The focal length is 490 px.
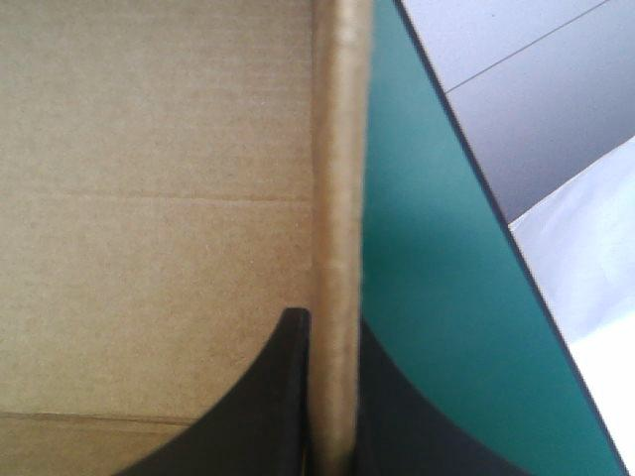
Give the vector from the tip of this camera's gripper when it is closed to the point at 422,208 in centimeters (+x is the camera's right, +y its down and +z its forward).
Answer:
(3.0, -3.4, 2.1)

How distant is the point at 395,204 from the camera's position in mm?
144

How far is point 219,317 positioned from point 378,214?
68 millimetres

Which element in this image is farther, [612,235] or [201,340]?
[612,235]

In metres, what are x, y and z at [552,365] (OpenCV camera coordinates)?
(0.073, 0.046, 0.152)

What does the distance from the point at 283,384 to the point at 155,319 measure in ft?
0.332

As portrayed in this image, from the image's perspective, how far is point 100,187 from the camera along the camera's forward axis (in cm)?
16.7

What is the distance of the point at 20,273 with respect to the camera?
172mm

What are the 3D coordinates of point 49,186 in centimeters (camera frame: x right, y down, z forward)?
(-9.1, -1.0, 16.8)

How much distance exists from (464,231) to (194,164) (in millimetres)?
89

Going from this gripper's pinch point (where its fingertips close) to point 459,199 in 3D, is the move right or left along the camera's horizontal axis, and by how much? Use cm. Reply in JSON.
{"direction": "right", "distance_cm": 4.0}

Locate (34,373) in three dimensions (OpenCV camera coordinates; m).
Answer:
(-0.101, 0.057, 0.176)

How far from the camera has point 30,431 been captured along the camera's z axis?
17.6cm

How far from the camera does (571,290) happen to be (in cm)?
26.2

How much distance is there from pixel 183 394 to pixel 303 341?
0.313 feet

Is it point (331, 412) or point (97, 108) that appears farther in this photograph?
point (97, 108)

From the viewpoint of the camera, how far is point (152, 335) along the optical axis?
6.76 inches

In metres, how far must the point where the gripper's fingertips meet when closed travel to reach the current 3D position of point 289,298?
0.044

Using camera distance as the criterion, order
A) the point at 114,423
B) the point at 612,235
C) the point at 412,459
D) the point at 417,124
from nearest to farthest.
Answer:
the point at 412,459 → the point at 417,124 → the point at 114,423 → the point at 612,235

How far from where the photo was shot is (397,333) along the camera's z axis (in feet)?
0.500

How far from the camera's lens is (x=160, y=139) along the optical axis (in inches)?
6.44

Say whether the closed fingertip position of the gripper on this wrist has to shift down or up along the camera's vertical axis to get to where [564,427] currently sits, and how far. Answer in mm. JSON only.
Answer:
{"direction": "down", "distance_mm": 36}

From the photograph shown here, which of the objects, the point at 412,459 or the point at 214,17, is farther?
the point at 214,17

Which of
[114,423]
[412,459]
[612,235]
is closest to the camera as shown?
[412,459]

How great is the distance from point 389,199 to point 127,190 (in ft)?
0.289

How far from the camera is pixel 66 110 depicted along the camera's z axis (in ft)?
0.540
